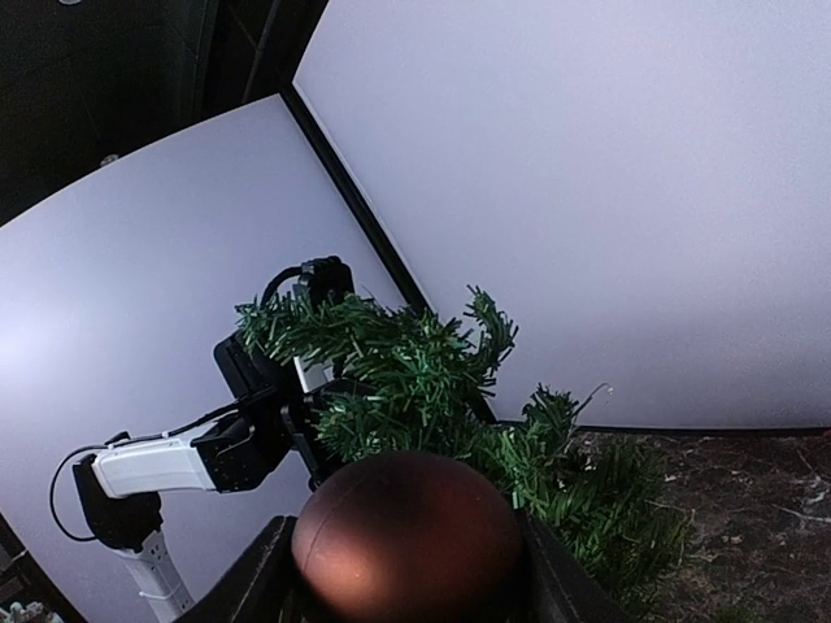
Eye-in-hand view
In the tool frame, what's the up-or-down component of the offset to the dark red ball from the tool axis in cm?
2.1 centimetres up
From the camera, how far is the dark red ball in cm?
About 7.2 centimetres
